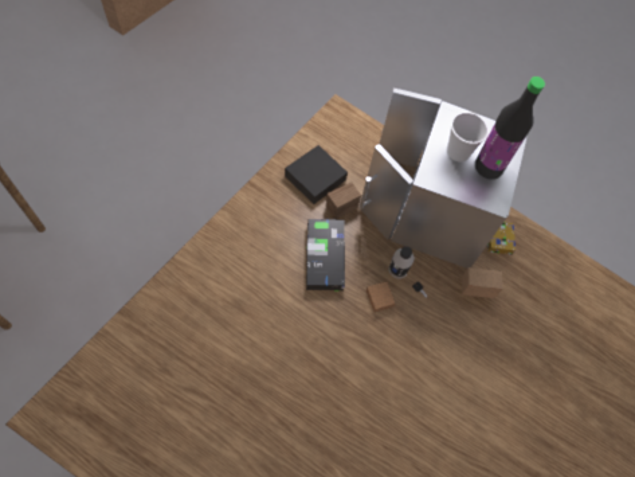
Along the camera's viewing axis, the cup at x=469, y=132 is 135 centimeters out.
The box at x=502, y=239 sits 157 centimeters from the camera.
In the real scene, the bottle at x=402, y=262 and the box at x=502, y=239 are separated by 33 centimeters, point to point.
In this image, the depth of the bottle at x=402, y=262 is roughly 146 centimeters.
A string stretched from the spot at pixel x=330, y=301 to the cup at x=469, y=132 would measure 55 centimeters.
